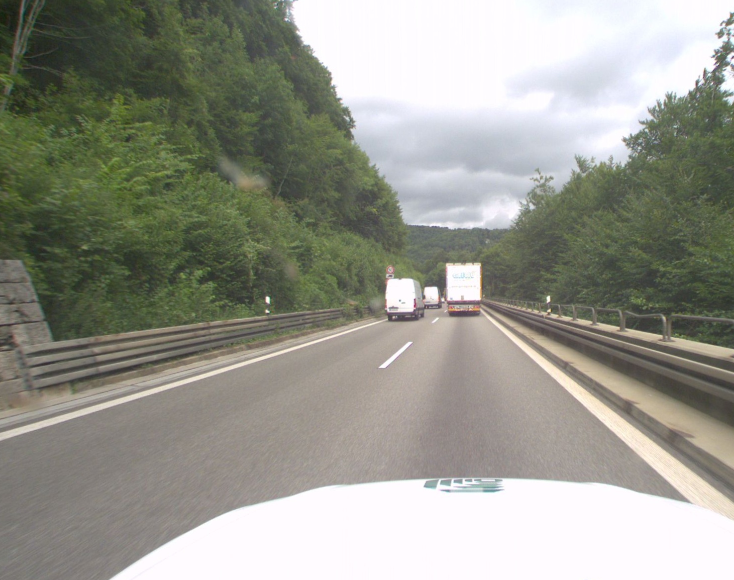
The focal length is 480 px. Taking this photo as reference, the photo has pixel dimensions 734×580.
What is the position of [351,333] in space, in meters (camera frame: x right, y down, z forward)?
(-0.48, 1.88, 21.51)

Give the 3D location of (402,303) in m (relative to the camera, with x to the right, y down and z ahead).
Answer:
(2.37, 0.78, 28.82)

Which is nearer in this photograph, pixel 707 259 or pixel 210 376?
pixel 210 376

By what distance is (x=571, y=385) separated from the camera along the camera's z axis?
7.68 m

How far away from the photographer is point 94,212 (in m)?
11.9

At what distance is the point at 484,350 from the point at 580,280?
77.6ft

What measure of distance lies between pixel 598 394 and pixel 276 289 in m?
16.3

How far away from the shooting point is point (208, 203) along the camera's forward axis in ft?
64.0

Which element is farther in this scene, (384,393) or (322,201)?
(322,201)

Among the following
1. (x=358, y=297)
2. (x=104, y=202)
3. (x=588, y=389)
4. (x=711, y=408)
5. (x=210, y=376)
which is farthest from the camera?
(x=358, y=297)

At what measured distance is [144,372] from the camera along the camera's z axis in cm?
1056

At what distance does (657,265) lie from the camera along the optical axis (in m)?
17.0

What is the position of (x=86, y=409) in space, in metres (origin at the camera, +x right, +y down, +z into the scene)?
(-3.85, 1.68, 7.71)

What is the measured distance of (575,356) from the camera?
33.8 ft

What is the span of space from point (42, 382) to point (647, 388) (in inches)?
357

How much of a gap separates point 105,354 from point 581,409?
8562 millimetres

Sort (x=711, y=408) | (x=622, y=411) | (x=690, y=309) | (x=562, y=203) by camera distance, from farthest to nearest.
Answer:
(x=562, y=203)
(x=690, y=309)
(x=622, y=411)
(x=711, y=408)

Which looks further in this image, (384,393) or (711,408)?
(384,393)

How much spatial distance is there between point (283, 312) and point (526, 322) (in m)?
10.6

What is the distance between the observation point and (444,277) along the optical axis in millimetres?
34134

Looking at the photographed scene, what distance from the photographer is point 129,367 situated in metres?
10.4

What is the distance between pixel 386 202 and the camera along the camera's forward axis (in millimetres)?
80817

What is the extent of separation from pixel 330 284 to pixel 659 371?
77.3ft
